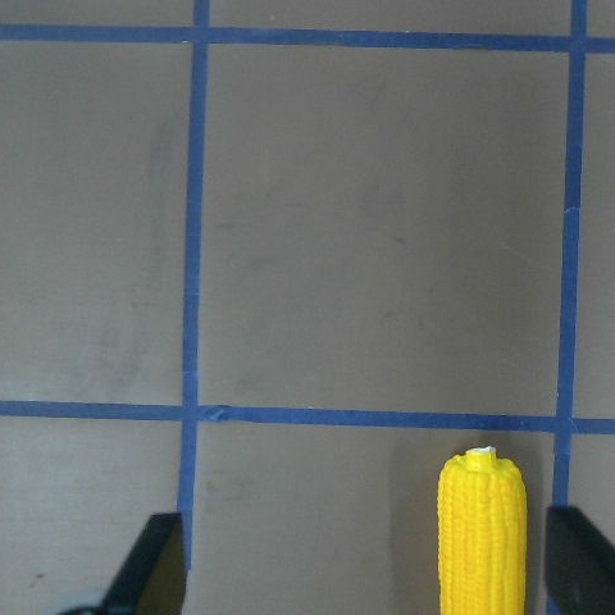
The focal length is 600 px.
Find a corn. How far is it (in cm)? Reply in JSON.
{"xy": [483, 500], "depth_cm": 33.1}
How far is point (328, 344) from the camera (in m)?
0.373
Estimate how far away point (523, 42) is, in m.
0.363
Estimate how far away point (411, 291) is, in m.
0.371
